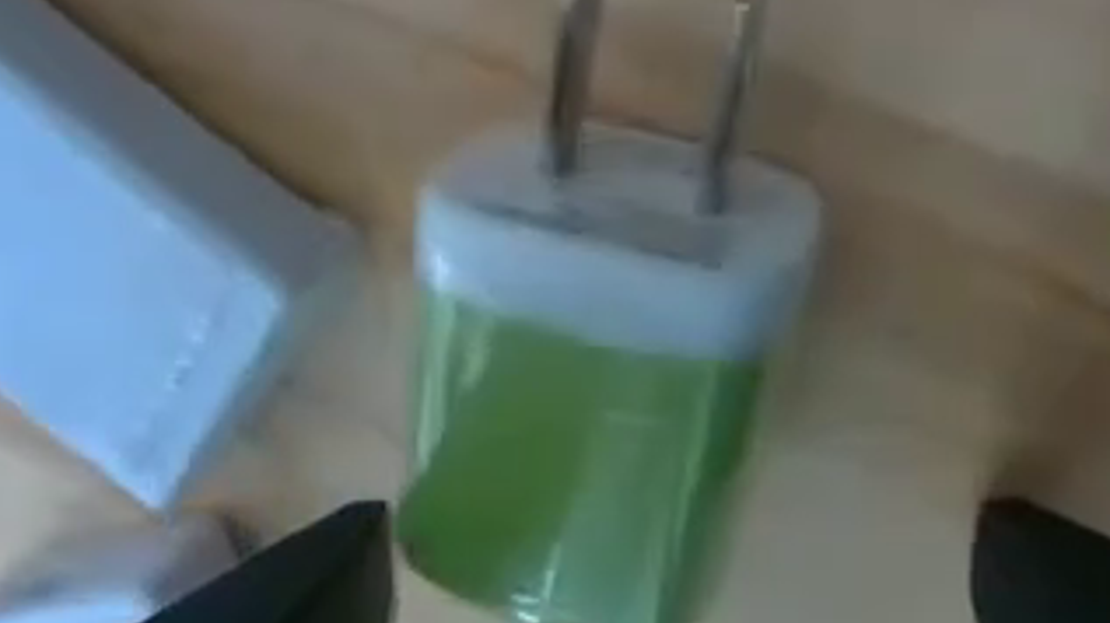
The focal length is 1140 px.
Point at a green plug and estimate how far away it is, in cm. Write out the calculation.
Location: (611, 397)
Edges: (416, 236), (771, 357)
Size in the image = sqrt((771 - 416)^2 + (357 - 236)^2) = 375 px
Real size: about 2.8 cm
Distance = focal length * real size / size in the image = 1140 * 2.8 / 375 = 8.5 cm
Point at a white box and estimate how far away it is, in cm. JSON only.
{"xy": [5, 176], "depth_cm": 10.1}
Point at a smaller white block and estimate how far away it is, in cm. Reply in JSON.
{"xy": [92, 603], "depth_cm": 12.5}
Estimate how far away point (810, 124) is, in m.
0.10
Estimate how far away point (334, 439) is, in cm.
12.3
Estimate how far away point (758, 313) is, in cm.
8.3
